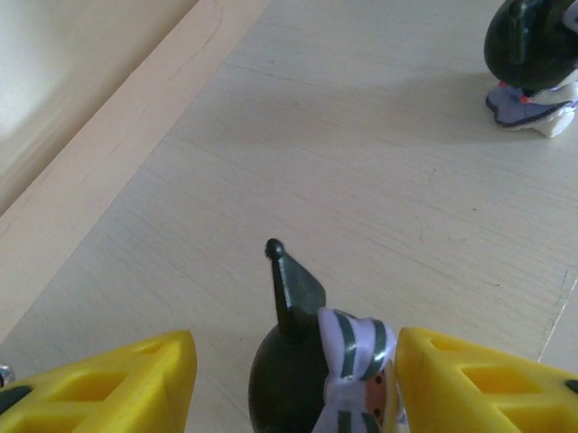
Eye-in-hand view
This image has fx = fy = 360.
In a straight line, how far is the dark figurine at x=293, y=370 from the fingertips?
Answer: 10 millimeters
